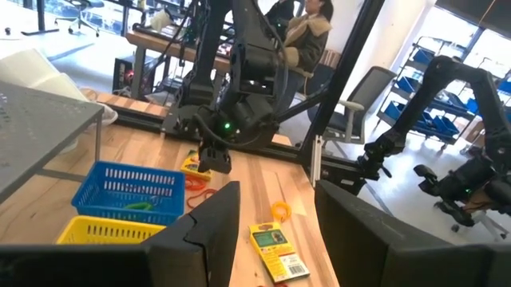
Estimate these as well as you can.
For the fingers to line up with the yellow basket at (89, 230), the hand should shift 23.6 centimeters to the left.
The horizontal offset in the image from the tool tip to the blue bin at (120, 184) is 25.7 centimeters to the left.
Depth-wise, along the approach, the blue bin at (120, 184) lies in front of the fingers by 31.2 centimeters.
Moving straight along its axis, the tool tip reaches the level of the yellow basket after 18.7 centimeters.
In the camera picture, the vertical way to aim at the yellow basket is down.
